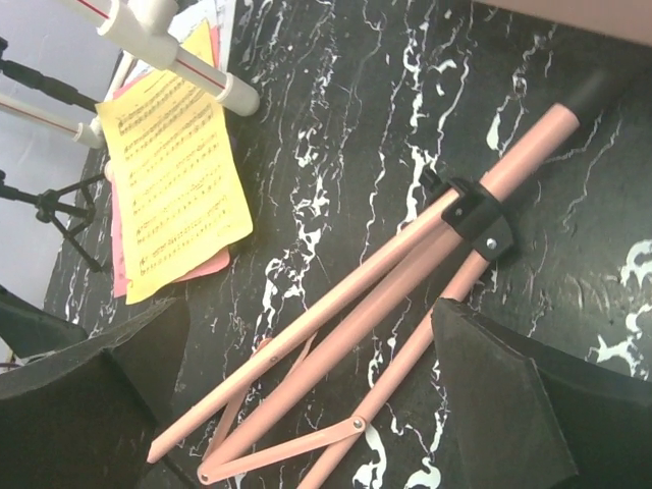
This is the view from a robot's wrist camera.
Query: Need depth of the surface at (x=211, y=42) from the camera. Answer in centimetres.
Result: About 52.2 centimetres.
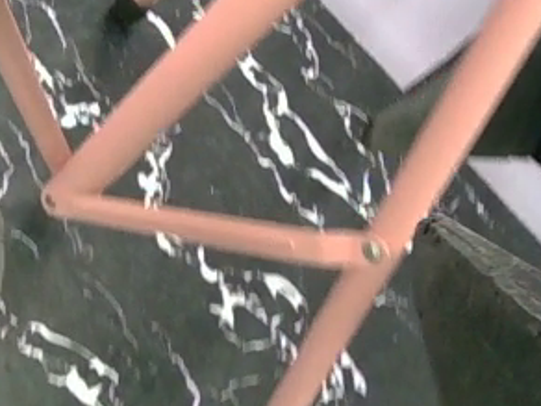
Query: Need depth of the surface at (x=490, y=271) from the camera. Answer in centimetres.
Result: About 11.6 centimetres.
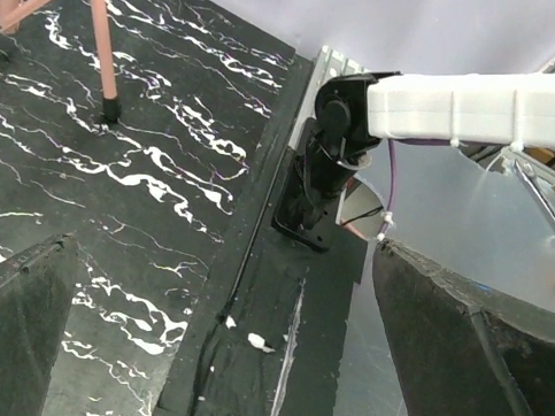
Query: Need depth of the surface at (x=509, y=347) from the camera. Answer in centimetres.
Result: About 8.3 centimetres.
